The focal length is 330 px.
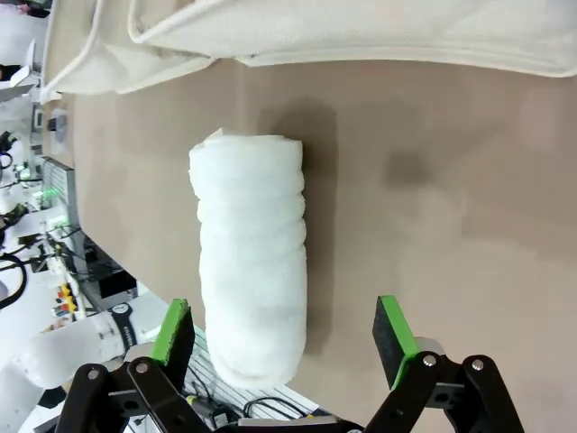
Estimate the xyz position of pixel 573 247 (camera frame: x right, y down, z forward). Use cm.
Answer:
(16.9, 1.4, 14.2)

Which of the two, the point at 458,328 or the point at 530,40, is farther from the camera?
the point at 458,328

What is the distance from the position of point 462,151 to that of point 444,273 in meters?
0.08

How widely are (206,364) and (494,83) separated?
2.506 ft

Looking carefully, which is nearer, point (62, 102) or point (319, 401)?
point (319, 401)

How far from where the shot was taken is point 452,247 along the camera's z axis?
19.5 centimetres

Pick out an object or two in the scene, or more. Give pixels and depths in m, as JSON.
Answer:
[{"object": "white towel", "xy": [252, 279], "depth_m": 0.221}]

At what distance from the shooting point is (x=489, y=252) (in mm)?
179

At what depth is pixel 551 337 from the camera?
15.6cm

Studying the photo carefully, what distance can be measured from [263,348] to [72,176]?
1.64 m

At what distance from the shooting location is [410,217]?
21.0 centimetres

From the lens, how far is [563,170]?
140mm

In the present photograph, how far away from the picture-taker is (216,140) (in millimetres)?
208

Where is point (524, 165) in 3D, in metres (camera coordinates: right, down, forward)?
(0.138, -0.034, 0.156)

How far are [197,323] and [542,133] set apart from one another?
420 mm

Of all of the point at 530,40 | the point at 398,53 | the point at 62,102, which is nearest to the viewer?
the point at 530,40

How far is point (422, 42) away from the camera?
0.500 ft

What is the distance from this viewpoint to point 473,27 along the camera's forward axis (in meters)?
0.11
